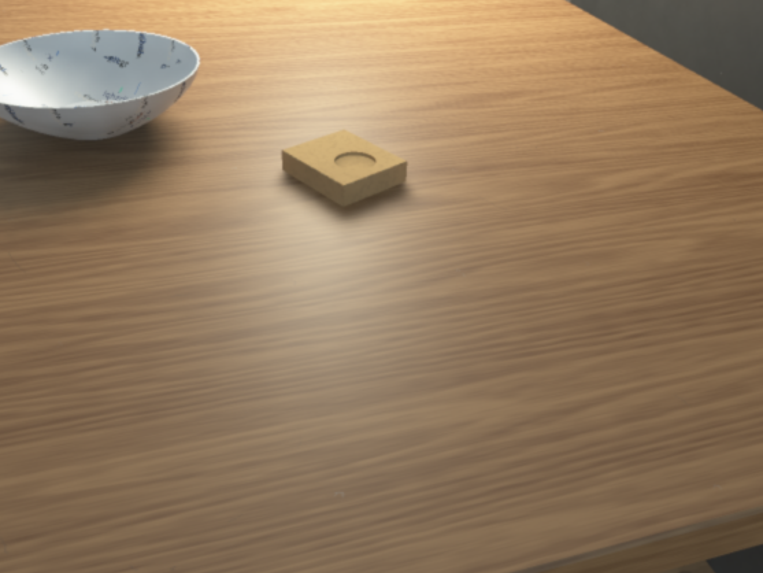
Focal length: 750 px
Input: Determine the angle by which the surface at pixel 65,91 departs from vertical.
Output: about 58°
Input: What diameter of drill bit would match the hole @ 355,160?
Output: about 1.2 inches
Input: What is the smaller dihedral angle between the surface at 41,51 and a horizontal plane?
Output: about 57°
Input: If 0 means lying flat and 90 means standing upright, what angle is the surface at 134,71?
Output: about 38°
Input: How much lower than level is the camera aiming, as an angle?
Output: about 36°
